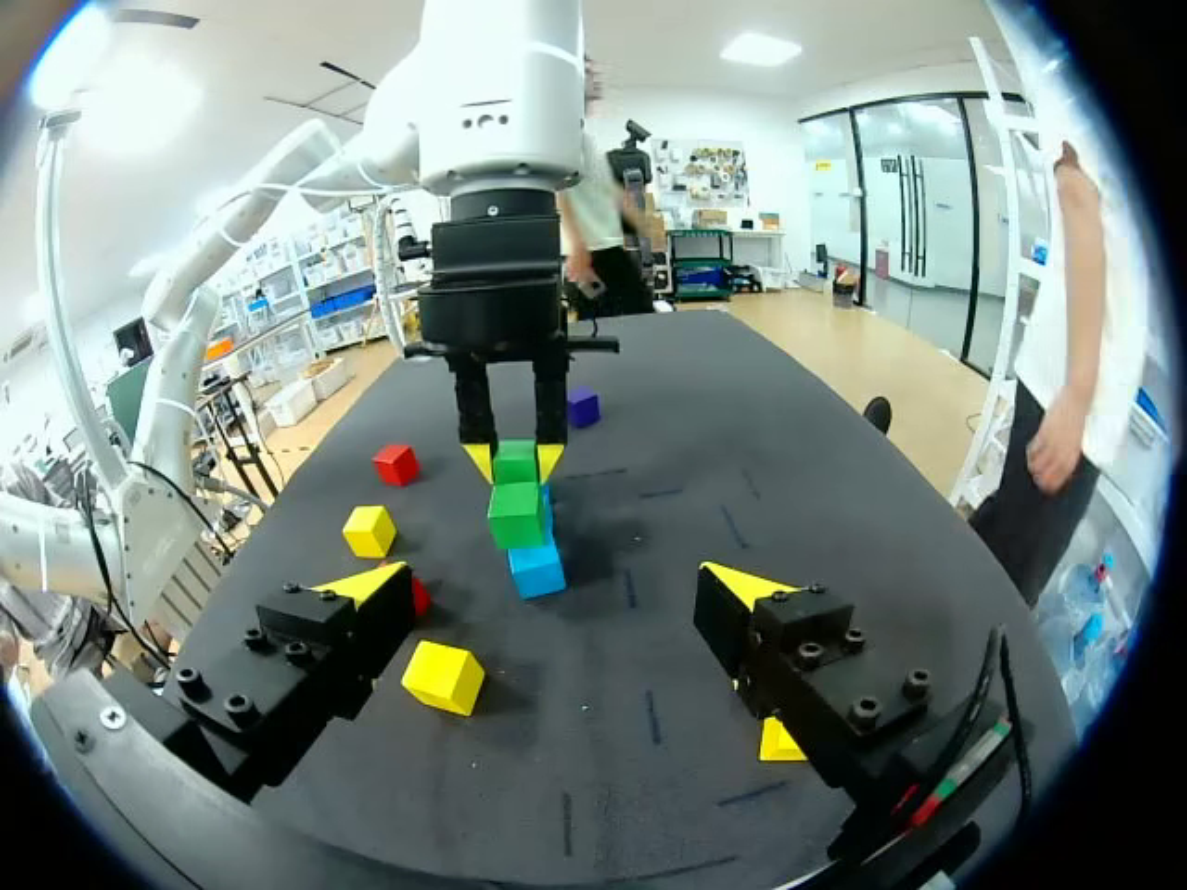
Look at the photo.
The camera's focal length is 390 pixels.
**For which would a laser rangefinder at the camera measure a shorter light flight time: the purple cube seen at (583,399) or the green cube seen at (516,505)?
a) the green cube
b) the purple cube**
a) the green cube

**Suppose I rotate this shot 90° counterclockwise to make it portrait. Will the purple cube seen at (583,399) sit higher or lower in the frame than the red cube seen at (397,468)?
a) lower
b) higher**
b) higher

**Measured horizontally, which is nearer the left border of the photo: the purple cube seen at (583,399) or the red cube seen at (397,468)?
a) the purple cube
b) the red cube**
b) the red cube

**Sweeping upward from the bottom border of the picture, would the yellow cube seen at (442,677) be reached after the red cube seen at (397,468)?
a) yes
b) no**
b) no

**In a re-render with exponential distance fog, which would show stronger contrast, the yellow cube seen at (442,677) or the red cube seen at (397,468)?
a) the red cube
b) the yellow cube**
b) the yellow cube

